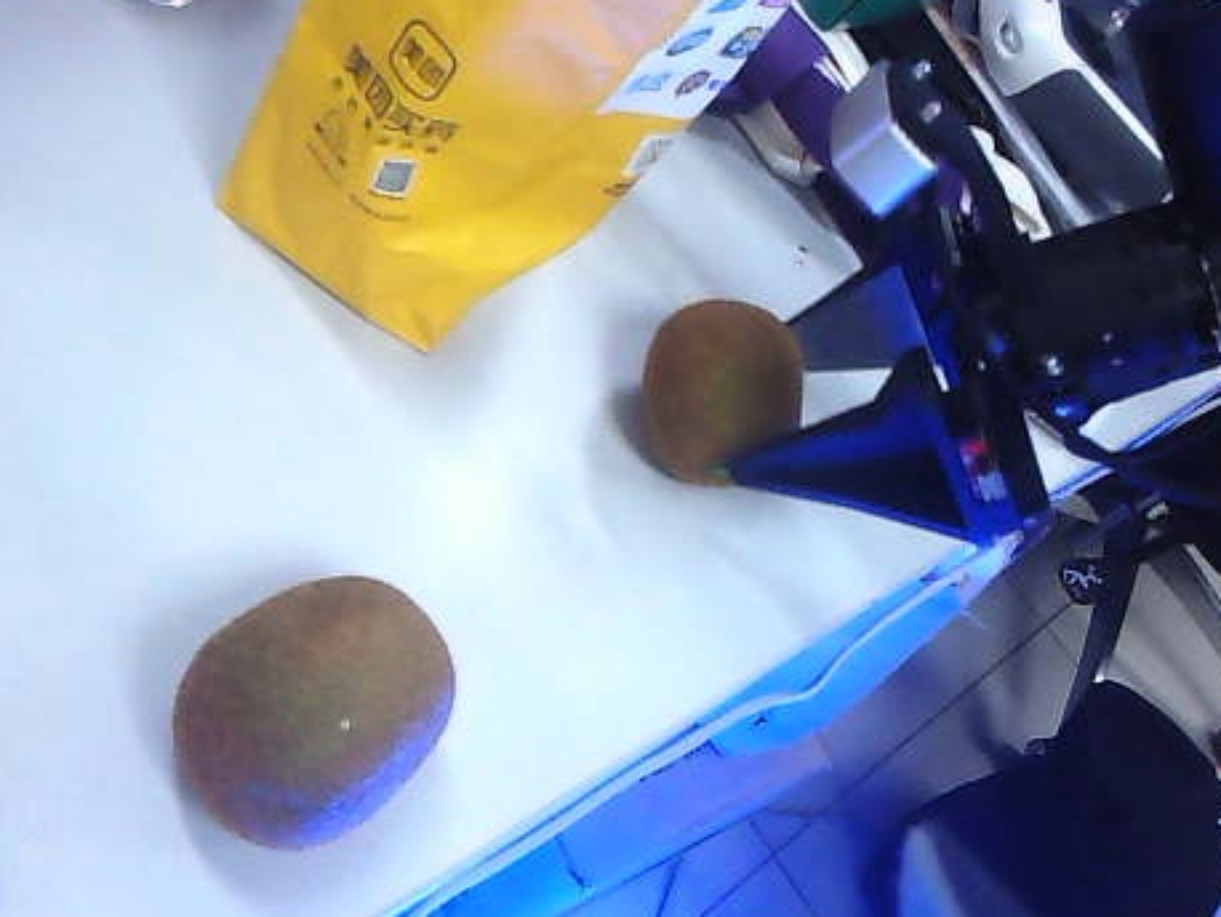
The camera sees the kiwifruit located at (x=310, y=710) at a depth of 0.281 m.
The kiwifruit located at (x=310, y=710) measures 0.067 m across.
